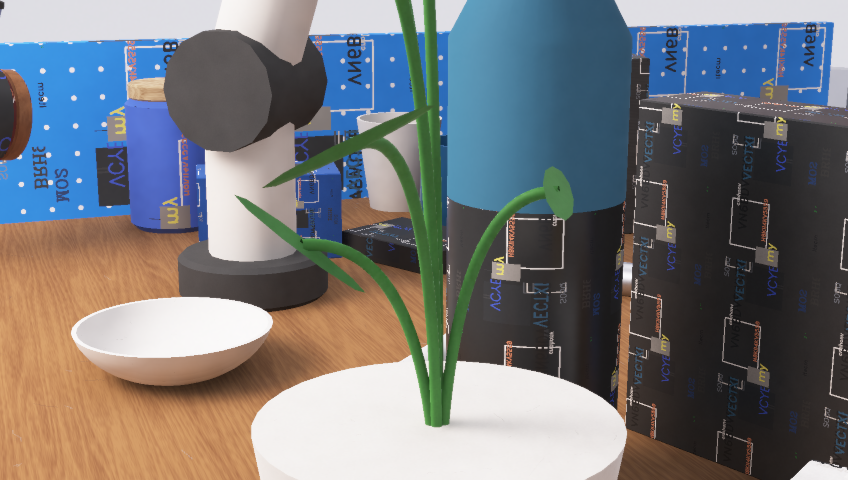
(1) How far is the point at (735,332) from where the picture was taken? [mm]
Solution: 660 millimetres
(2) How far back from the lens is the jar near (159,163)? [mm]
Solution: 1175 millimetres
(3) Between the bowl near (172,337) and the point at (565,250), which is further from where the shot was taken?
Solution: the bowl near (172,337)
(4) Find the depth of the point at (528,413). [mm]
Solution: 443 millimetres
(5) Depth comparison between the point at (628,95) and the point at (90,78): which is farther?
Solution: the point at (90,78)
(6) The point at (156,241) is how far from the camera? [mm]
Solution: 1168 millimetres
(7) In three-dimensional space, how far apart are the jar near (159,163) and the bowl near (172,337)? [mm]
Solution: 348 millimetres
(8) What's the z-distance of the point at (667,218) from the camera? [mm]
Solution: 683 millimetres
